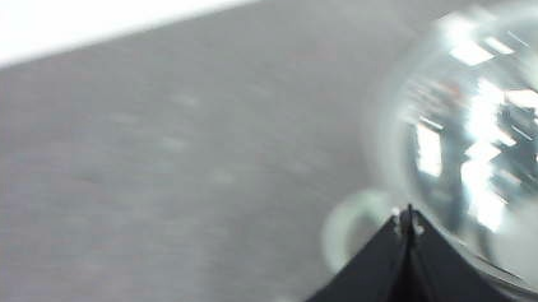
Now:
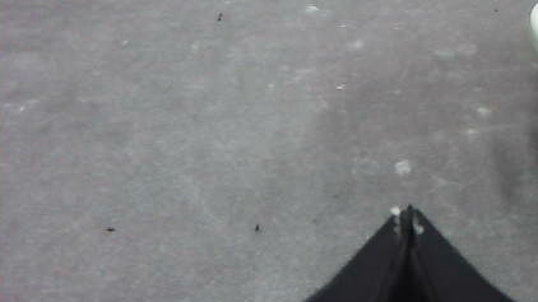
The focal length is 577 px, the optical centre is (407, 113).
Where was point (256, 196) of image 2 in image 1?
out of view
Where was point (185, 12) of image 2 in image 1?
[54, 178]
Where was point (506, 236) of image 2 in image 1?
out of view
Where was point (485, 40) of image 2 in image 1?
[330, 141]
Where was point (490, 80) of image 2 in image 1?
[339, 188]
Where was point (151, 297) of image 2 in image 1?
out of view
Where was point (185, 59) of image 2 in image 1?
[68, 236]
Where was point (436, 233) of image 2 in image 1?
on the gripper
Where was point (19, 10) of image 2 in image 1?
out of view
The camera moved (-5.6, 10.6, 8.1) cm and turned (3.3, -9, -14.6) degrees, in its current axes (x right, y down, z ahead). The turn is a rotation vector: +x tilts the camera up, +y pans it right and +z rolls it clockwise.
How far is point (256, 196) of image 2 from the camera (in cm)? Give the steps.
Same point in image 1: out of view, so can't triangulate
Estimated depth ≈ 30.6 cm
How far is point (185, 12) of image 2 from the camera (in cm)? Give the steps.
Same point in image 1: (54, 178)
Lens distortion: small
With the camera's turn undone = (54, 178) rotated by (-3.3, 9, 14.6) degrees = (158, 131)
Shift in y = 131 − 12 = 119 px
Pixels from centre = 131 − 113 = 18 px
Depth = (focal length × move down − pixels from centre × move ahead) / shift = (577 × 10.6 − 18 × 8.1) / 119 = (6116.2 − 145.8) / 119 = 5970.4 / 119 = 50.2 cm
